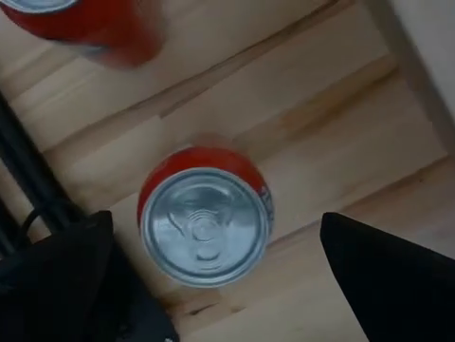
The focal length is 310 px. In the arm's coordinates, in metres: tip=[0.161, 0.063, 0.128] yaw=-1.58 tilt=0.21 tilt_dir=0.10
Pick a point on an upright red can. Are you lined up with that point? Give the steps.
Upright red can: at (204, 226)
Going straight down, the gripper lands at: (216, 208)
Gap right in the picture ≈ -0.006 m
Gap up in the picture ≈ -0.008 m
Picture right, in the arm's axes = (cos(yaw), sin(yaw)) = (cos(-1.58), sin(-1.58)) = (-0.009, -1.000)
Picture up, in the arm's axes = (-sin(yaw), cos(yaw)) = (1.000, -0.009)
Move = gap right * picture right + gap up * picture up = -0.006 * (-0.009, -1.000) + (-0.008) * (1.000, -0.009) = (-0.008, 0.006) m
Goal = tip + move = (0.161, 0.063) + (-0.008, 0.006) = (0.153, 0.069) m
Distance to move = sqrt((-0.008)^2 + 0.006^2) = 0.010 m
Lined up (within 0.02 m)? 0.010 < 0.02, so yes
